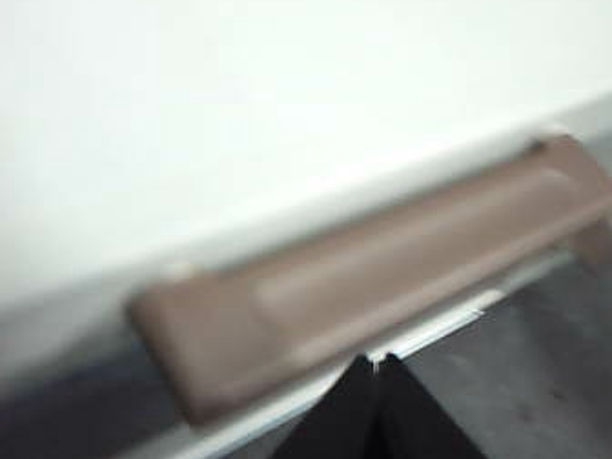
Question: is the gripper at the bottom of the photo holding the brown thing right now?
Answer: no, the gripper isn't holding it.

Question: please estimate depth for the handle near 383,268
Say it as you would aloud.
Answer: One hundred eighty-three millimetres.

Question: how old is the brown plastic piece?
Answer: can't tell from the photo

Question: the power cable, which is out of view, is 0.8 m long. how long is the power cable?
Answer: 0.8 m

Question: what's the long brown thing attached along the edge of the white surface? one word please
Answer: handle

